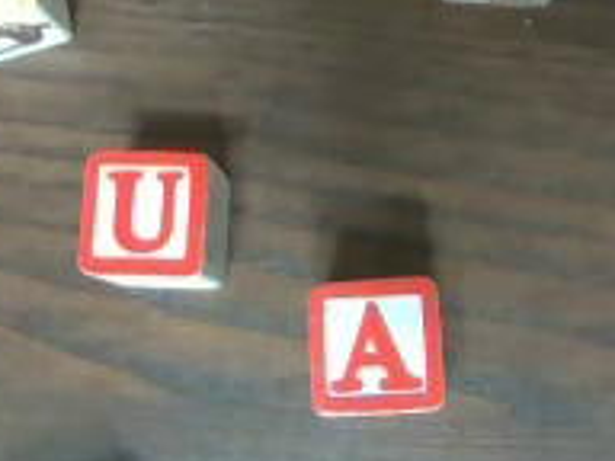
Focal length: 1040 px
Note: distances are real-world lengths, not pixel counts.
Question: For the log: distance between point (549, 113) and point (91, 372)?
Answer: 139 millimeters

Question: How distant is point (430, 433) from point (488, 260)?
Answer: 46 millimeters

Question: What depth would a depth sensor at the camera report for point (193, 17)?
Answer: 290 millimeters

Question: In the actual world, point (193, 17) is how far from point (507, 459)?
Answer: 145 millimeters

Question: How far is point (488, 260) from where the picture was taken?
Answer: 271 millimeters

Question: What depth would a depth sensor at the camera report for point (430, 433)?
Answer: 267 millimeters

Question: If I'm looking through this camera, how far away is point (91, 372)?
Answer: 279 millimeters

